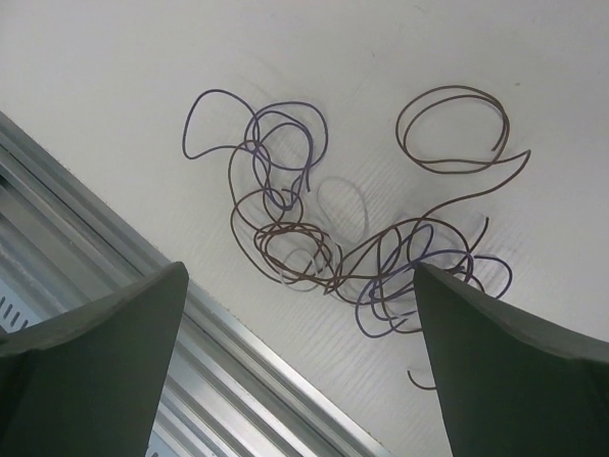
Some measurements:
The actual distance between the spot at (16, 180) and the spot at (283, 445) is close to 342 millimeters.
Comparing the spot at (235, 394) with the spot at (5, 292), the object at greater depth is the spot at (5, 292).
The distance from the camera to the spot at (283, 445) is 316 millimeters.
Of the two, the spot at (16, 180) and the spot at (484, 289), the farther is the spot at (16, 180).
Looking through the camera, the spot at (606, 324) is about 261 millimeters away.
